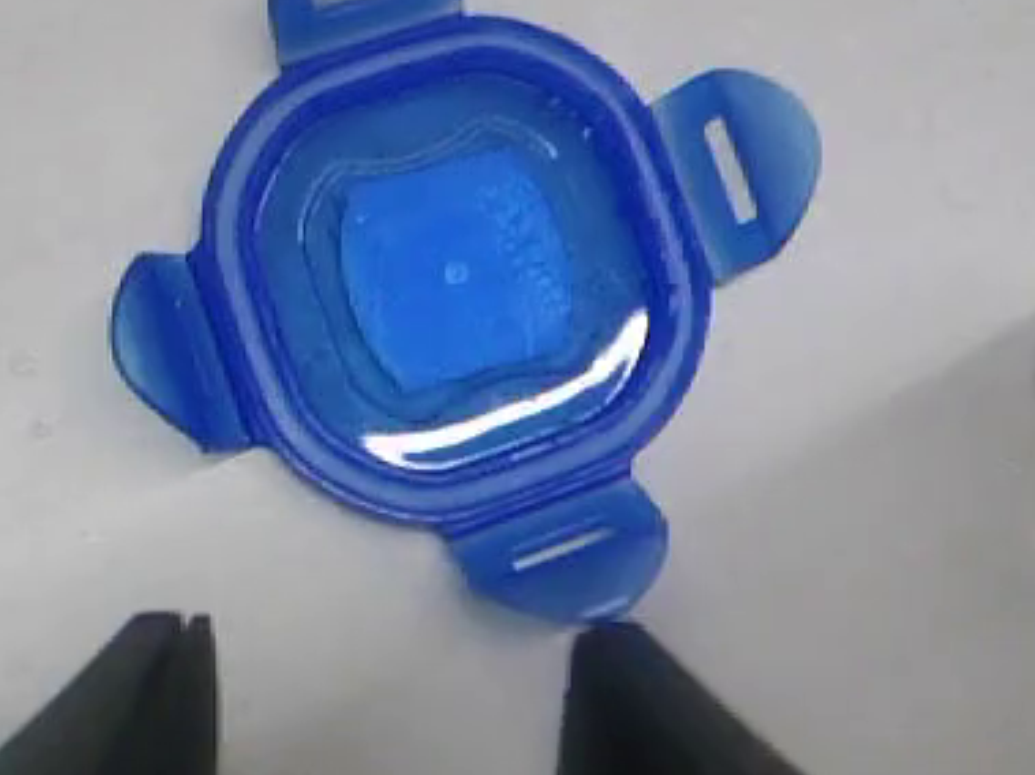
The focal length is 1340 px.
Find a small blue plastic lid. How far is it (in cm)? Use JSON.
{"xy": [443, 290], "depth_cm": 23.1}
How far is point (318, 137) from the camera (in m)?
0.231
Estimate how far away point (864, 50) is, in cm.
25.0
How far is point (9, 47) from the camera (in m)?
0.234
